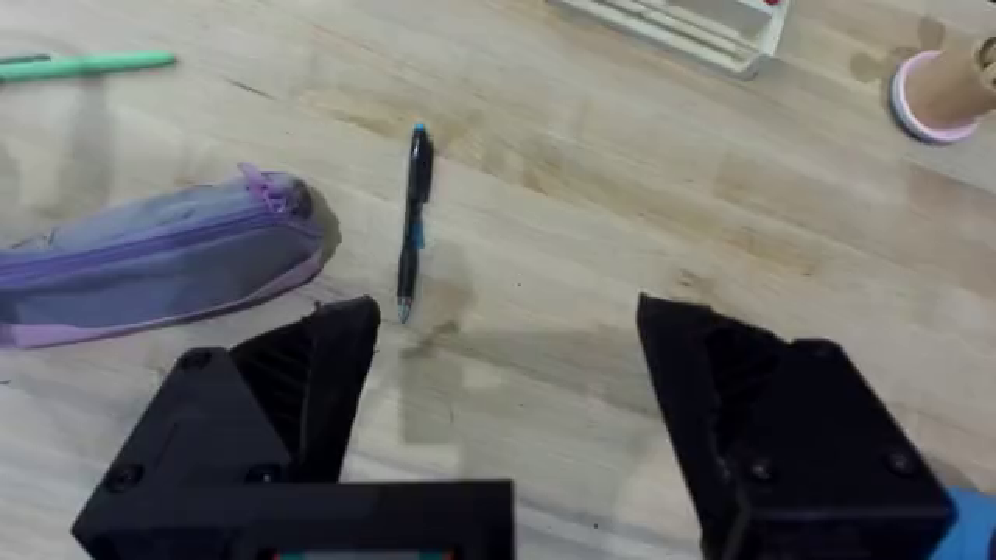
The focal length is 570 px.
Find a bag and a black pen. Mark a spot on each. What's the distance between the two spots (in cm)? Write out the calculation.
Bag: at (178, 257), depth ≈ 31.3 cm
Black pen: at (420, 165), depth ≈ 42.2 cm
Offset across the image ≈ 13.7 cm
Depth offset = 42.2 - 31.3 = 10.9 cm
Distance = √(offset across the image² + depth offset²) = √(13.7² + 10.9²) = 17.5 cm
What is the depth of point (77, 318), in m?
0.343
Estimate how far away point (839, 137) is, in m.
0.479
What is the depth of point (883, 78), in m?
0.493
